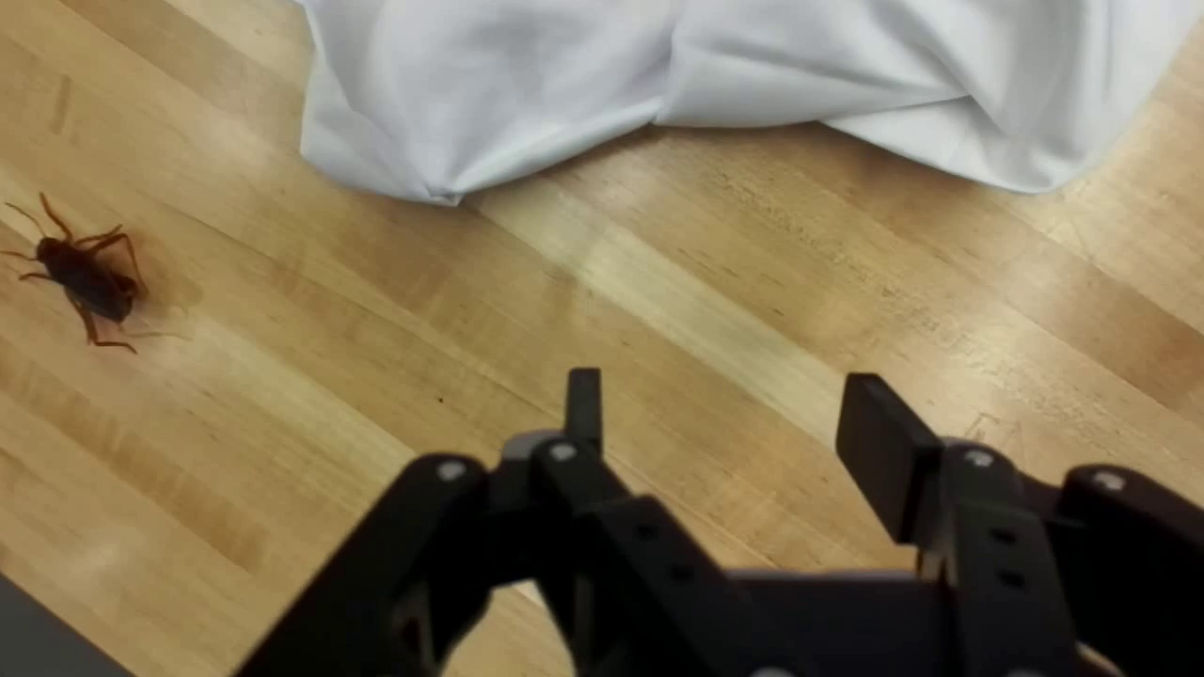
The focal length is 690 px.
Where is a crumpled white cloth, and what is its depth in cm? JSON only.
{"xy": [528, 85], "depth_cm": 24.7}
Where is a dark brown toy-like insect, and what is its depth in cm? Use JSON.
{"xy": [87, 279], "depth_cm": 30.6}
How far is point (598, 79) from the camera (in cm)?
24.1
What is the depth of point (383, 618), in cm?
8.4
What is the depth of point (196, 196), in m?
0.306
